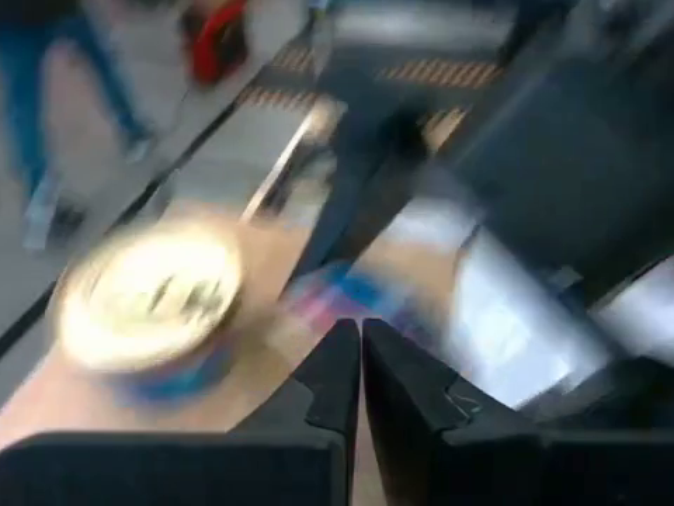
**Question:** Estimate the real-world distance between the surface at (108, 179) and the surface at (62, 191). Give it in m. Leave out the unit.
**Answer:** 0.21

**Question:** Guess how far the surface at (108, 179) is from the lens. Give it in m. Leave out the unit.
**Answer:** 2.07

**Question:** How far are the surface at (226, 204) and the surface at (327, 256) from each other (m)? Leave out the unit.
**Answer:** 1.79

